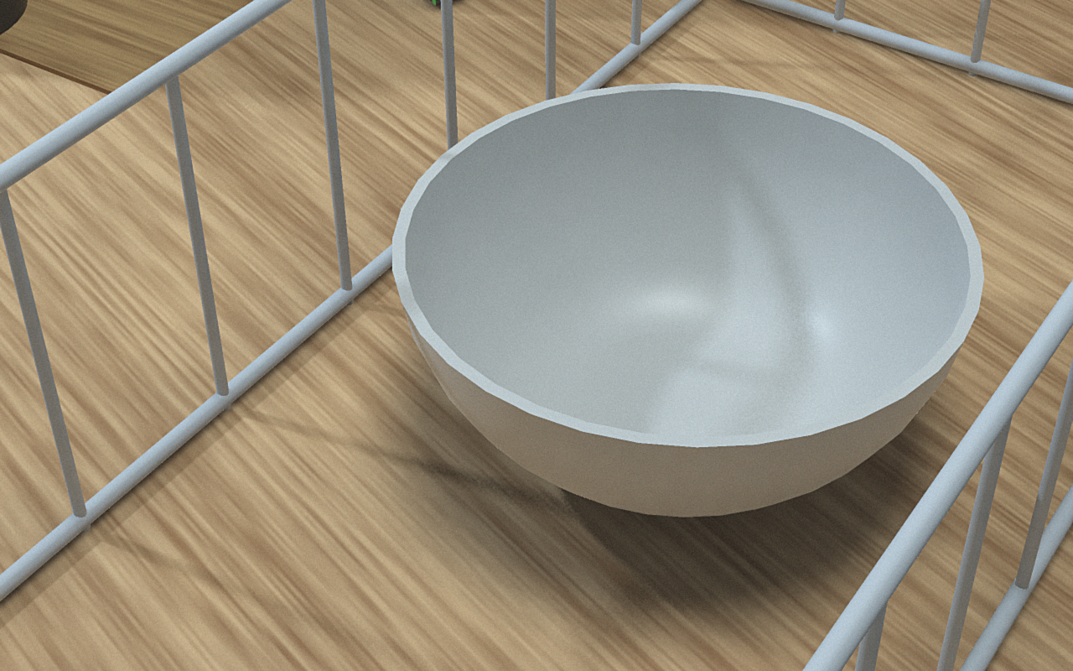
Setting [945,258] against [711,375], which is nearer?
[945,258]

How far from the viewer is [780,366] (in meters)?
0.447

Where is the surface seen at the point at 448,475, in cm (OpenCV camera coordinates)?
(-2.1, 3.4, 42.5)

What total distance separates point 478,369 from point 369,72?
169 mm

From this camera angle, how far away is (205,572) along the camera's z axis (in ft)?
1.319

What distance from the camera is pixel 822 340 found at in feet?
1.466

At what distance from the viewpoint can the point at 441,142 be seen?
53.3 cm

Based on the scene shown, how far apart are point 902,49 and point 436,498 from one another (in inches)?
9.63

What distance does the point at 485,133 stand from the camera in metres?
0.440

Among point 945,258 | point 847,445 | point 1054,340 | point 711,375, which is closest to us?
point 1054,340

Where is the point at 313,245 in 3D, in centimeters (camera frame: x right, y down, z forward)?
(-6.3, -2.5, 49.5)

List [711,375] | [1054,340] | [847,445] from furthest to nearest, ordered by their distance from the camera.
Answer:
[711,375]
[847,445]
[1054,340]

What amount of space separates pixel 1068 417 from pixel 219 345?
0.656 ft

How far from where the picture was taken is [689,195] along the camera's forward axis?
0.466m

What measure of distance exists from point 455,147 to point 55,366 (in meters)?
0.120

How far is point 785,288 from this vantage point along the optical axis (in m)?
0.458

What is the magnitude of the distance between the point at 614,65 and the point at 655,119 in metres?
0.102

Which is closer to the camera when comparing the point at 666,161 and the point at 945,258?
the point at 945,258

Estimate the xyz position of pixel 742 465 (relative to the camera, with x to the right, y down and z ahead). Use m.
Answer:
(0.042, 0.027, 0.360)

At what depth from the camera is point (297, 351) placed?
1.509 ft

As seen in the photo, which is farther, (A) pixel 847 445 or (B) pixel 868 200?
(B) pixel 868 200

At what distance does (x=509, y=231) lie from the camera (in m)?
0.452

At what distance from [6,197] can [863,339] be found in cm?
20.9
